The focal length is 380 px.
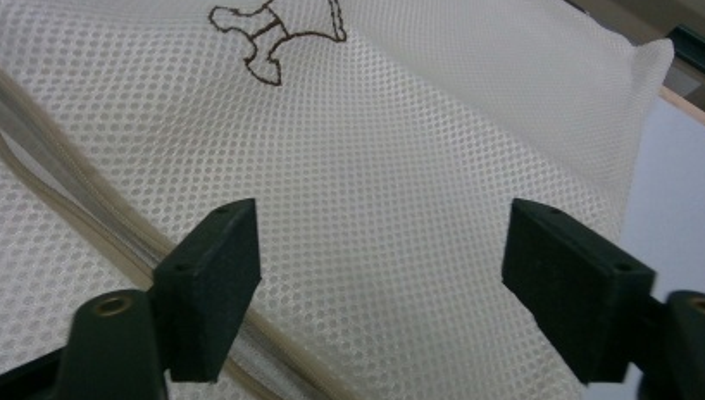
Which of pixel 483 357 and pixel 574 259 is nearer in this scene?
pixel 574 259

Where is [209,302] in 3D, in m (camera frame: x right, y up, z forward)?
(-0.027, -0.019, 0.070)

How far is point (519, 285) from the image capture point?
9.4 centimetres

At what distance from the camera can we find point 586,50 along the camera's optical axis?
0.975 ft

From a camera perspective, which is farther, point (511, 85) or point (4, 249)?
point (511, 85)

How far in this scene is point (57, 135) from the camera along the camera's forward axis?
0.443 feet

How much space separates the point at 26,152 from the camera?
13.5 cm

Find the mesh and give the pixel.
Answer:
[400,164]

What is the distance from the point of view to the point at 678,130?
10.81 inches

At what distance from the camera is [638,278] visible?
2.62 inches

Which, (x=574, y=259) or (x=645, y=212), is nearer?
(x=574, y=259)

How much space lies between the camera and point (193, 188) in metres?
0.145

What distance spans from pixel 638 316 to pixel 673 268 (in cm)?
17.2

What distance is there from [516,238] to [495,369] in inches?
2.73

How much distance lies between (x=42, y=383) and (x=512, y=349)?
0.144 metres

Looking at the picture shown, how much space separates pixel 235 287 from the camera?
82 mm

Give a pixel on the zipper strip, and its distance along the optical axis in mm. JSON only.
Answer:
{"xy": [116, 242], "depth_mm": 130}

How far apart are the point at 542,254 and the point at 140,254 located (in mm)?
126

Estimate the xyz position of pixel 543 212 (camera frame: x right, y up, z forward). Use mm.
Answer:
(47, -3, 91)
